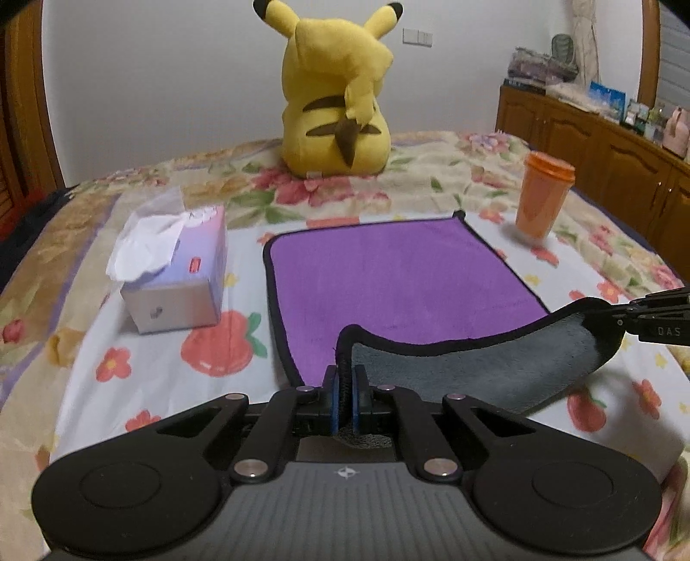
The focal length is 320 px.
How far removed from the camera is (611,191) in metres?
1.017

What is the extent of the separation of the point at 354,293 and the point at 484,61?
1.908 metres

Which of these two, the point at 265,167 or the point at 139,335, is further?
the point at 265,167

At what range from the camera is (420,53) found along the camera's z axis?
4.310 ft

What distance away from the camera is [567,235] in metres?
0.508

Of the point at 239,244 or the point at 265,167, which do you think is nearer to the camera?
the point at 239,244

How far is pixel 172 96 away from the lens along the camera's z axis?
3.756 ft

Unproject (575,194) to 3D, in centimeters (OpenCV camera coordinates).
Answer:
(64.8, -29.8, 71.2)

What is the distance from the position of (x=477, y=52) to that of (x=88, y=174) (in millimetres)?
2290

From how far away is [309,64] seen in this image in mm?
483

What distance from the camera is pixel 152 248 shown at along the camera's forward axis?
0.268m

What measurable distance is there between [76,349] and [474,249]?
517 millimetres

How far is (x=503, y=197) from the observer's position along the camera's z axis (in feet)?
2.031

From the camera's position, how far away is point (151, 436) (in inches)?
2.51

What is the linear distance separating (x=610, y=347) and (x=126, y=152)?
189.9cm

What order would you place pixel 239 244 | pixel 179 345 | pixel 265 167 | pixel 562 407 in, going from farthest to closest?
pixel 265 167 > pixel 239 244 > pixel 179 345 > pixel 562 407

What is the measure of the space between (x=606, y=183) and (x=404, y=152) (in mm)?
1057

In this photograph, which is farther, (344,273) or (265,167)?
(265,167)

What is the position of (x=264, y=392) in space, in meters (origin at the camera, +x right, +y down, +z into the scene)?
(-0.066, 0.073, 0.238)

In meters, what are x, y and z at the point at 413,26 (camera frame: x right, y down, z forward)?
(0.337, -1.422, 1.196)

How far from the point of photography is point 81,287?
0.335 metres

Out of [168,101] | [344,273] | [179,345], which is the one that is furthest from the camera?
[168,101]

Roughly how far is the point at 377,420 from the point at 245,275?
0.290 metres
